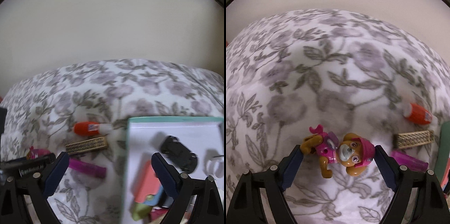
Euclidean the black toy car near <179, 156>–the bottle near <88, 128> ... 6.4 inches.
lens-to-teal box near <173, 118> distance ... 6.5 inches.
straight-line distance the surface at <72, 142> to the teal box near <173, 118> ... 7.8 inches.
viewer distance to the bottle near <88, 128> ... 7.6 inches.
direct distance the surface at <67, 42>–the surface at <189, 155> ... 19.5 inches.
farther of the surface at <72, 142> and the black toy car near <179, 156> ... The surface at <72, 142>.
